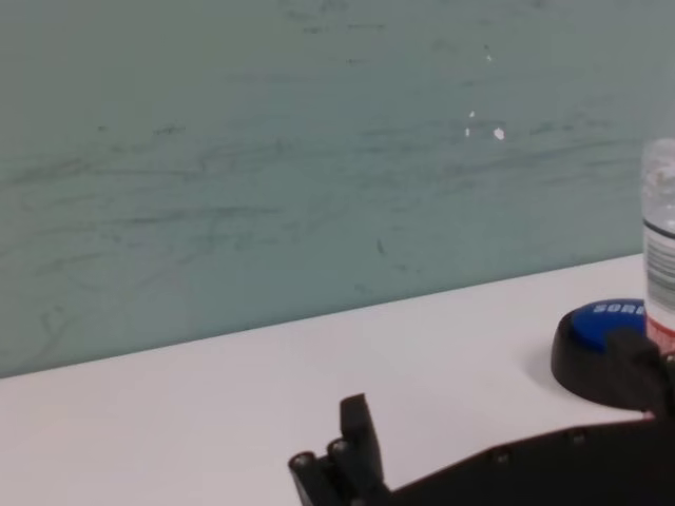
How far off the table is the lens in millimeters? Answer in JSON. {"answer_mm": 202}
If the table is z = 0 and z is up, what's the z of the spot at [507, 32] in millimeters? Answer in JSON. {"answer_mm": 196}
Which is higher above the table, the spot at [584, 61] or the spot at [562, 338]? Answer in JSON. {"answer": "spot at [584, 61]"}
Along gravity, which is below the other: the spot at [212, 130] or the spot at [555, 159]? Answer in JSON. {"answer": "spot at [555, 159]"}
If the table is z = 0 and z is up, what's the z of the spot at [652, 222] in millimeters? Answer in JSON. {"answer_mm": 127}
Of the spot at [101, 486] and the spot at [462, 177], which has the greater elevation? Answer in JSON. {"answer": "spot at [462, 177]"}
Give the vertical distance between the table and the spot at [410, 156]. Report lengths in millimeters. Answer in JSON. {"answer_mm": 116}
